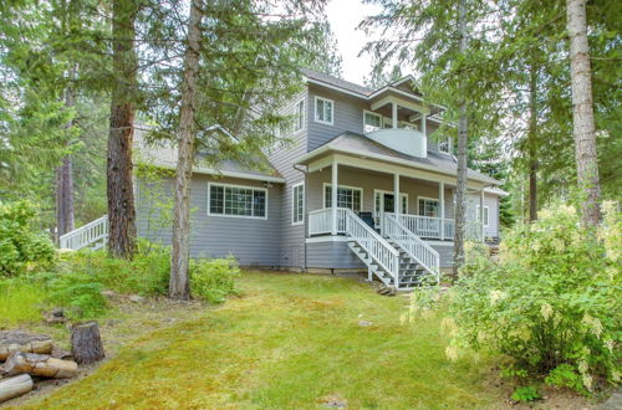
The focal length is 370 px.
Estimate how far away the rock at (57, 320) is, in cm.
448.8
